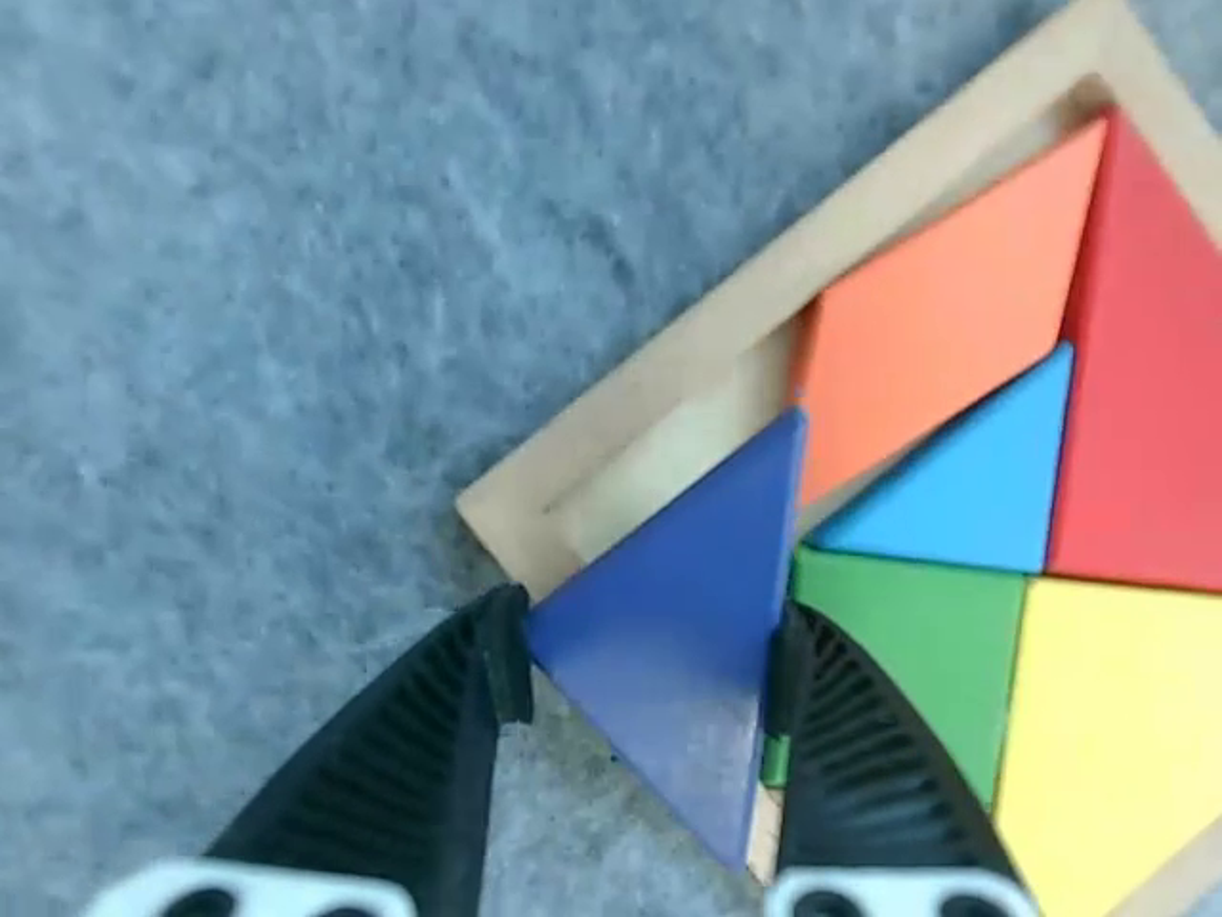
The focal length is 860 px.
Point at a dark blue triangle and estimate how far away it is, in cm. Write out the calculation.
Location: (655, 635)
Edges: (541, 604), (768, 638)
Apparent size = √((768 - 541)² + (638 - 604)²) = 230 px
Real size ≈ 2.9 cm
Distance = focal length × real size / apparent size = 860 × 2.9 / 230 = 10.8 cm
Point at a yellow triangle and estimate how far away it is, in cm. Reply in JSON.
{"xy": [1114, 744], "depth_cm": 12.9}
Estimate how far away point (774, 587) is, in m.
0.104
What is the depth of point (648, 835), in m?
0.135
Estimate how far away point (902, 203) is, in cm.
12.3
